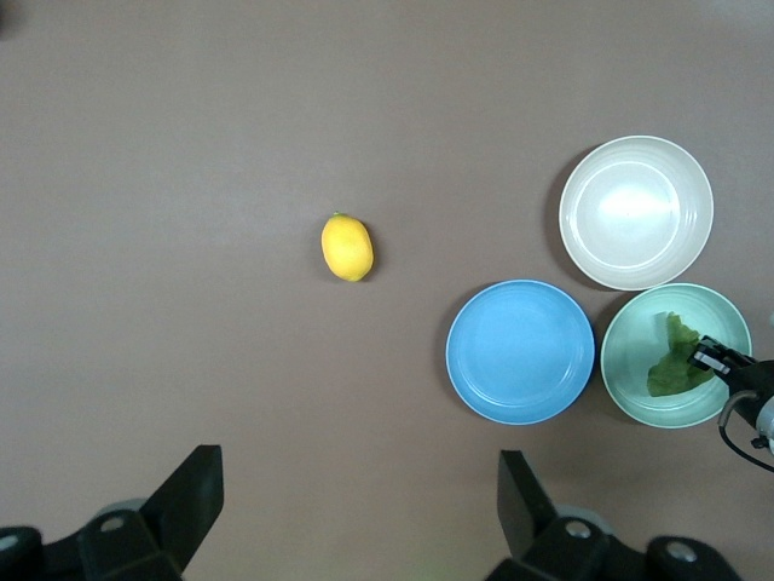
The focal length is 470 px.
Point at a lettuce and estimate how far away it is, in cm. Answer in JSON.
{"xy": [674, 364], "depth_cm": 62.4}
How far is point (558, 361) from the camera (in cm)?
63.9
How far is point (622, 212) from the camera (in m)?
0.614
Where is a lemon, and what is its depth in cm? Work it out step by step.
Pixel: (347, 248)
Endpoints: (347, 216), (347, 281)
Size in the image = 281 - 216 = 65 px
Actual size ≈ 8.3 cm
Distance from the camera = focal length * actual size / size in the image = 470 * 8.3 / 65 = 60.0 cm
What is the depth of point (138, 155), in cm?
63.7
